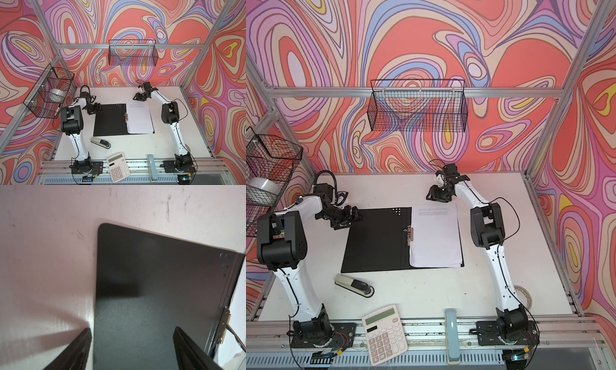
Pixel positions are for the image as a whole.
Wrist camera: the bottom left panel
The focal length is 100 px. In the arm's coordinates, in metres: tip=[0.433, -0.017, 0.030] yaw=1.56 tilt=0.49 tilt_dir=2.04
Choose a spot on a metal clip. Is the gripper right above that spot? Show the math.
Metal clip: pixel (224, 325)
Where the gripper would land: (122, 323)
Gap right in the picture ~ 0.231 m
Gap up in the picture ~ -0.078 m
Picture right, in the arm's axes = (cos(yaw), sin(yaw)) = (cos(1.56), sin(1.56)) = (0.011, 1.000)
Picture up, in the arm's axes = (-sin(yaw), cos(yaw)) = (-1.000, 0.011)
Move = gap right * picture right + gap up * picture up = 0.231 * (0.011, 1.000) + (-0.078) * (-1.000, 0.011) = (0.081, 0.230) m
Goal = tip + move = (0.433, -0.017) + (0.081, 0.230) = (0.514, 0.213) m
Distance to move = sqrt(0.081**2 + 0.230**2) = 0.244 m
Lined up (within 0.02 m)? 0.244 >= 0.02, so no
